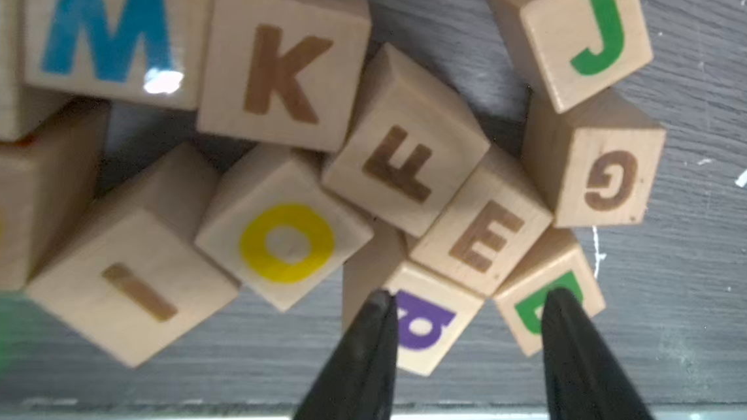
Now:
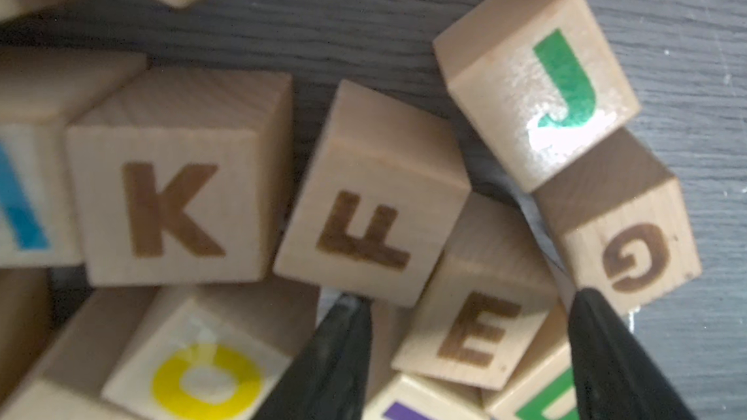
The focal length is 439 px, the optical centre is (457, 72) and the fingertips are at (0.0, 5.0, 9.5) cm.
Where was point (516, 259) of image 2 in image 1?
[525, 184]
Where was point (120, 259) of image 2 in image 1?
[229, 111]
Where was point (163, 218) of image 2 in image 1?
[276, 80]
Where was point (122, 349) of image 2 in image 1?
[211, 199]
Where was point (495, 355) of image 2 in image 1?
[493, 262]
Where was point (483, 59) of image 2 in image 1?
out of view
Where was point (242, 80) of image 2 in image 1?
out of view
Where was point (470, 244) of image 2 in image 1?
[495, 163]
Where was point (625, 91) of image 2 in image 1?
[645, 42]
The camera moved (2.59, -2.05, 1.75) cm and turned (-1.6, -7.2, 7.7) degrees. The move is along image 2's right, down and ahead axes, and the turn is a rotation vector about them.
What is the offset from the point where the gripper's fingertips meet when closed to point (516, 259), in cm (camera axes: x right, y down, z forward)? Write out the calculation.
Same point in image 1: (525, 184)
Lens distortion: small
With the camera's turn undone = (525, 184) rotated by (1.6, 7.2, -7.7) degrees = (596, 160)
Parallax in y = 160 - 259 = -99 px
Pixels from centre = 160 - 72 = 88 px
Depth = (focal length * move down - pixels from centre * move ahead) / parallax = (439 * (-2.05) - 88 * 1.75) / (-99) = (-899.95 - 154) / (-99) = -1053.95 / (-99) = 10.6 cm
Right of the camera: about 1.4 cm
Down from the camera: about 4.3 cm
From the fingertips = (right, down, depth) - fingertips = (1.4, 4.3, 10.6) - (0.0, 5.0, 9.5) = (1.4, -0.7, 1.1) cm
Is that point where the fingertips would close? maybe
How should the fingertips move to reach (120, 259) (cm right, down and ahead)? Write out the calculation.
Same point in image 1: (229, 111)
Lens distortion: small
With the camera's turn undone = (229, 111) rotated by (1.6, 7.2, -7.7) degrees = (301, 122)
Parallax in x = 301 - 120 = 181 px
Pixels from centre = 301 - 457 = -156 px
Depth = (focal length * move right - pixels from centre * move ahead) / parallax = (439 * 2.59 - (-156) * 1.75) / 181 = (1137.01 - (-273)) / 181 = 1410.01 / 181 = 7.8 cm
Right of the camera: about -6.0 cm
Down from the camera: about 3.1 cm
From the fingertips = (right, down, depth) - fingertips = (-6.0, 3.1, 7.8) - (0.0, 5.0, 9.5) = (-6.0, -1.9, -1.7) cm
Is that point where the fingertips would close? no
